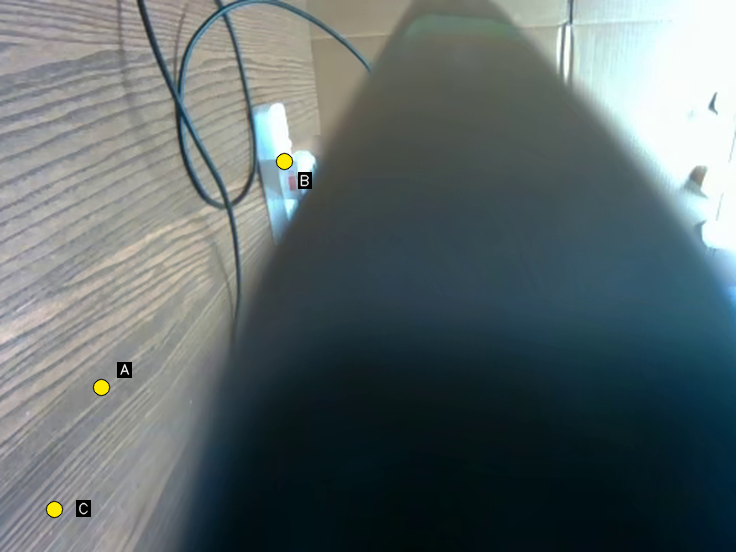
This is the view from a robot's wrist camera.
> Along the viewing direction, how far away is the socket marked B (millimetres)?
About 576 mm
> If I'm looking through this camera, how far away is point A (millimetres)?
About 308 mm
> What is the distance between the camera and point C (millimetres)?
About 269 mm
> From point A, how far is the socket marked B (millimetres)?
About 338 mm
